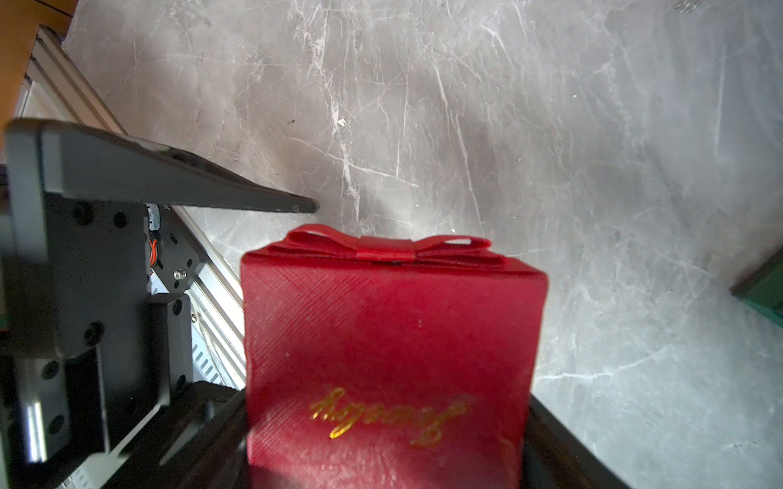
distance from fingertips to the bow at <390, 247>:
2 inches.
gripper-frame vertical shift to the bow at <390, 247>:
Up: 2 inches.
